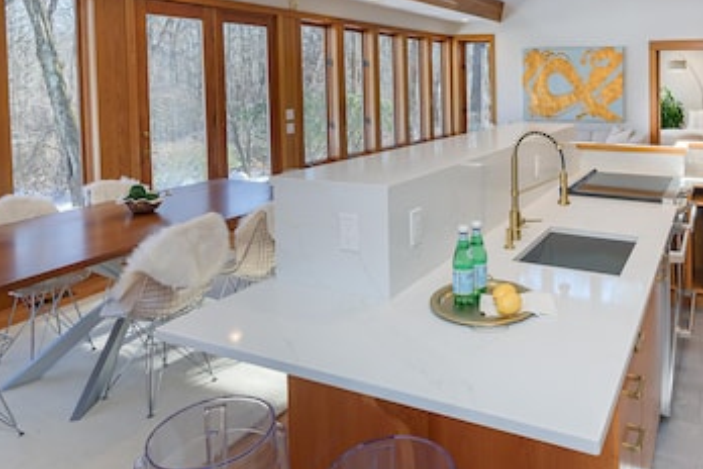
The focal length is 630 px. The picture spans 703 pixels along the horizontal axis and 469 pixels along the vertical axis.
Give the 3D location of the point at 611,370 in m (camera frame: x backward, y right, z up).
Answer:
(-1.27, 0.55, -0.29)

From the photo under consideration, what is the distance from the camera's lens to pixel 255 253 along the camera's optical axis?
348 centimetres

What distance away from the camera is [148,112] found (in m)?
4.97

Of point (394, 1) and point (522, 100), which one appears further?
point (522, 100)

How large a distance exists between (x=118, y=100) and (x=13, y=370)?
1.99 meters

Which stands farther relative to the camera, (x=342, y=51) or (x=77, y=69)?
(x=342, y=51)

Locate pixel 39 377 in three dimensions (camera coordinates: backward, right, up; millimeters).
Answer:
(-3492, -1493, -678)

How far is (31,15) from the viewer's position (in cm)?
438

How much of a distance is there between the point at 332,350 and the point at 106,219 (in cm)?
249

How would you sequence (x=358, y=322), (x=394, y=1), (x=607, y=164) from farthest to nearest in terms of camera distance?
(x=394, y=1), (x=607, y=164), (x=358, y=322)

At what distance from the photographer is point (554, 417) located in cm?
113

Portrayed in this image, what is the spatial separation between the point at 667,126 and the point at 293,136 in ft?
21.0

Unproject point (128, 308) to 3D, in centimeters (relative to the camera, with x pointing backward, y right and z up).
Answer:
(-298, -94, -30)

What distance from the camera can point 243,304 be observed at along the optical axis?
1.82m

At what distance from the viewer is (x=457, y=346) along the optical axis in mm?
1462

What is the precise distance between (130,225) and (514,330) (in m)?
2.48

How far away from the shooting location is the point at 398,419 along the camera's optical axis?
1.62 m

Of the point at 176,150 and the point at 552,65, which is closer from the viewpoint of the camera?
the point at 176,150

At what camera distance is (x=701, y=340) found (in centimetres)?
329

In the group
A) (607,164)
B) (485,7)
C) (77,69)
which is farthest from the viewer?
(485,7)

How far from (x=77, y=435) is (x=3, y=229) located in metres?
1.17

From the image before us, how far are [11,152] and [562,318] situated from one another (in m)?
3.86

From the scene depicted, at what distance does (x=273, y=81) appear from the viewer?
19.6 feet
